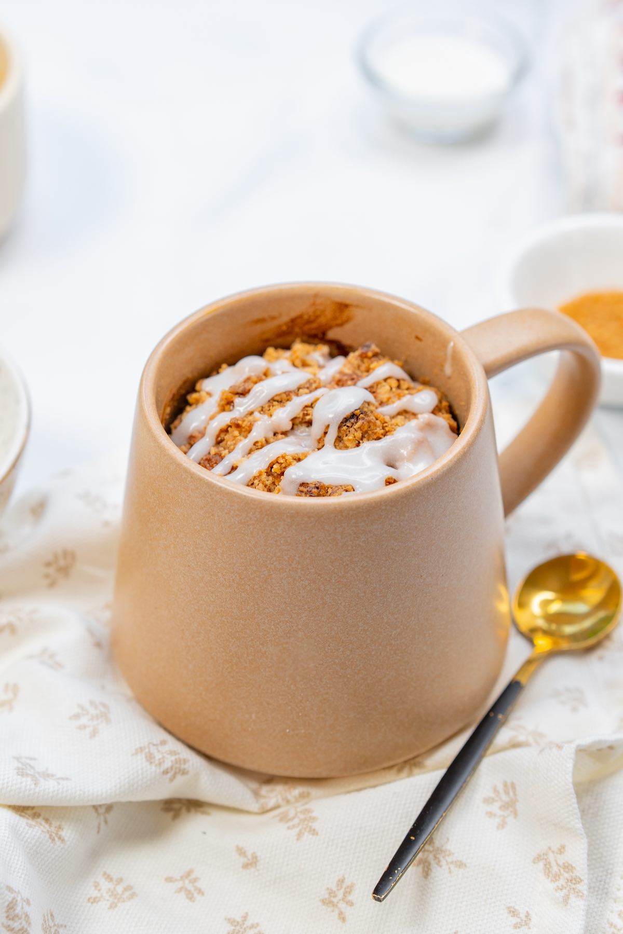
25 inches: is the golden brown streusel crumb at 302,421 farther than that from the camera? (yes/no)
no
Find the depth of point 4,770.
14.6 inches
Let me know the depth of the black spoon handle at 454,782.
15.3 inches
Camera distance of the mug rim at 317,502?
13.5 inches
